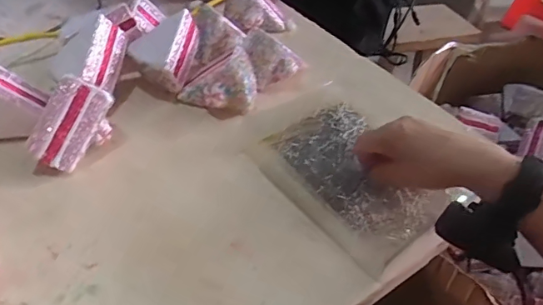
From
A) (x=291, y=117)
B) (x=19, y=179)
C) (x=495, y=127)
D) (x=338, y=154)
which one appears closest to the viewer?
(x=19, y=179)

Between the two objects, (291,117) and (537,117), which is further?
(537,117)

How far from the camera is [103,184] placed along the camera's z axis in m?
0.481

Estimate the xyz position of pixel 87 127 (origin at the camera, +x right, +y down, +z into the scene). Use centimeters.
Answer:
(-18.0, -2.5, 48.6)

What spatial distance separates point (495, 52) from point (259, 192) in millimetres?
907

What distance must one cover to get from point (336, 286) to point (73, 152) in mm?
281

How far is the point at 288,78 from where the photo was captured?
0.642 meters

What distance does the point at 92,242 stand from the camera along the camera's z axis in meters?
0.435

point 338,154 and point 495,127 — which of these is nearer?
point 338,154

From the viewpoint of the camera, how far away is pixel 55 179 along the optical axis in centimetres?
48.1

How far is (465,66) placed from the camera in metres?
1.129

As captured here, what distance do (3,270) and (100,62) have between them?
23.9cm

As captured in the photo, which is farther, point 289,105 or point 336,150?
point 289,105

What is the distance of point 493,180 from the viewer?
0.450m

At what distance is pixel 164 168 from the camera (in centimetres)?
50.4

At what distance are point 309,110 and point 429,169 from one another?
0.194 m

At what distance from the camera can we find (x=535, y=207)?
44.1 centimetres

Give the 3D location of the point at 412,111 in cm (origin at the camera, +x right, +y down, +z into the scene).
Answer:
(19.0, -5.5, 66.4)

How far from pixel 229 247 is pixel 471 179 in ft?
0.759

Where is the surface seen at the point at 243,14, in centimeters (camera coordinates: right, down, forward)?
(-4.1, -20.3, 72.9)

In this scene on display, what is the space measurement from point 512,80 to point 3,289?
1.232 meters

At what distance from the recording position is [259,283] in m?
0.428

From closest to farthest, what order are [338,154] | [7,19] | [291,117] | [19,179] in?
[19,179]
[338,154]
[291,117]
[7,19]
